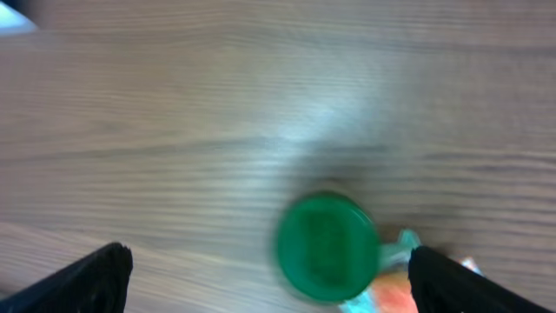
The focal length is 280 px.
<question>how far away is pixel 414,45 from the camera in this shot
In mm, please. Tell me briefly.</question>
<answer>Pixel 414,45 is at a depth of 227 mm.</answer>
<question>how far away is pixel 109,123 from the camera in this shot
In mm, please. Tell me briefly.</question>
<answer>Pixel 109,123 is at a depth of 283 mm.</answer>
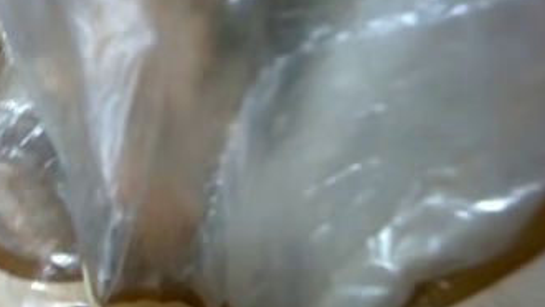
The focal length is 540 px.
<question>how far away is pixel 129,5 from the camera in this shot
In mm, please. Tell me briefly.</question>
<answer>Pixel 129,5 is at a depth of 98 mm.</answer>
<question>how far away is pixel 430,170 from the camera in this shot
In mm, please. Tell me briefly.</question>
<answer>Pixel 430,170 is at a depth of 78 mm.</answer>
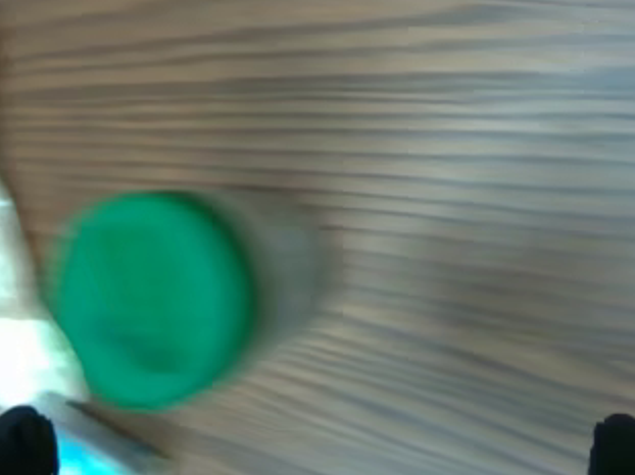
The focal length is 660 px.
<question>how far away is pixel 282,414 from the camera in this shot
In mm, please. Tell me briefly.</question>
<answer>Pixel 282,414 is at a depth of 276 mm.</answer>
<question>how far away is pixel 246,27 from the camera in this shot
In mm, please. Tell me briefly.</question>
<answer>Pixel 246,27 is at a depth of 273 mm.</answer>
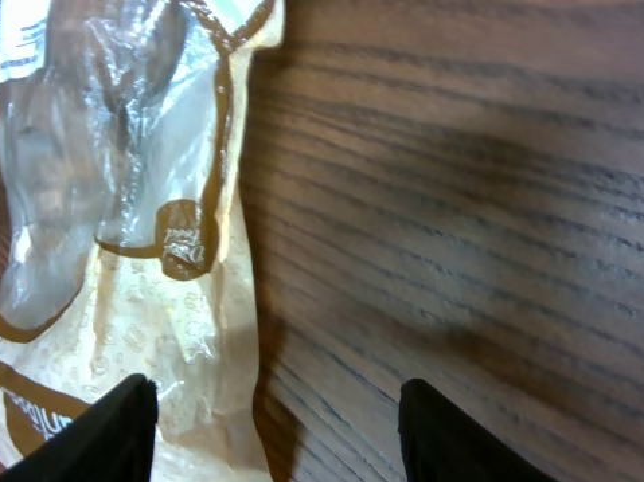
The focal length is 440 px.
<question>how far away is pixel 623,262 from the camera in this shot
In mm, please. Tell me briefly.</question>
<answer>Pixel 623,262 is at a depth of 104 mm.</answer>
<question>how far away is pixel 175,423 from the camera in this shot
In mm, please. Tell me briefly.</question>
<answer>Pixel 175,423 is at a depth of 119 mm.</answer>
